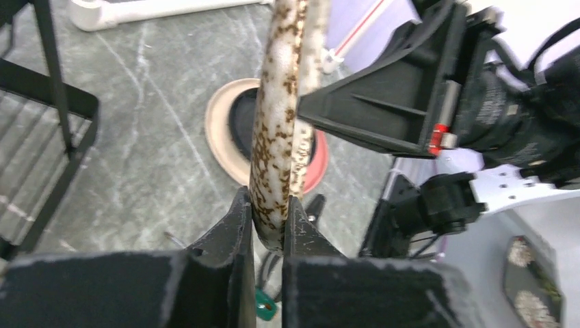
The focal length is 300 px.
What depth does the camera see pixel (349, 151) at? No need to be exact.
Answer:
56 centimeters
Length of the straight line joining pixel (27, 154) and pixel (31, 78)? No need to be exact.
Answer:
8 centimeters
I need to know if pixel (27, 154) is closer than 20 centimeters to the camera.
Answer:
No
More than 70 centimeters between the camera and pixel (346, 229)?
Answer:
No
